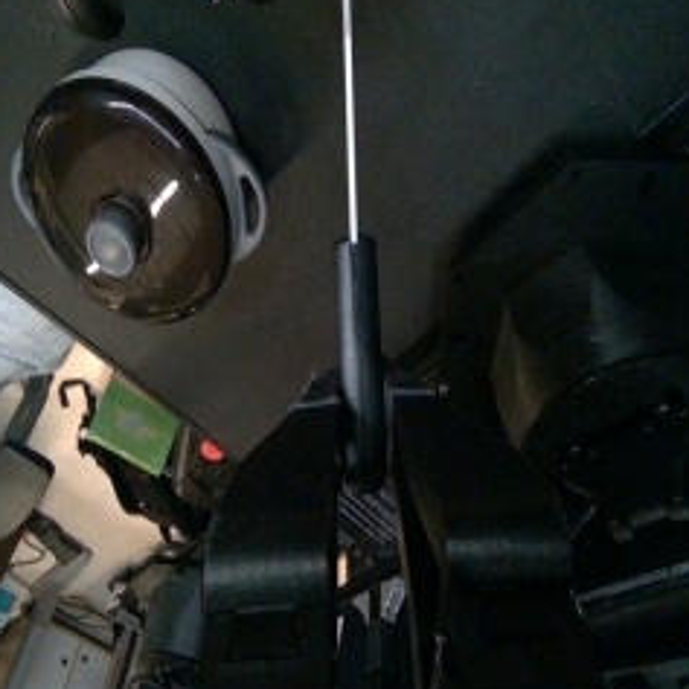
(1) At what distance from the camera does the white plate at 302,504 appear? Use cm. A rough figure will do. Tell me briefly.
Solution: There isn't a white plate in this view.
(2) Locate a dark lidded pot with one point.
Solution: 138,190
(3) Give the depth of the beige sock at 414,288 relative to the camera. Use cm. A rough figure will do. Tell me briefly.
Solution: I don't see the beige sock anywhere in the frame.
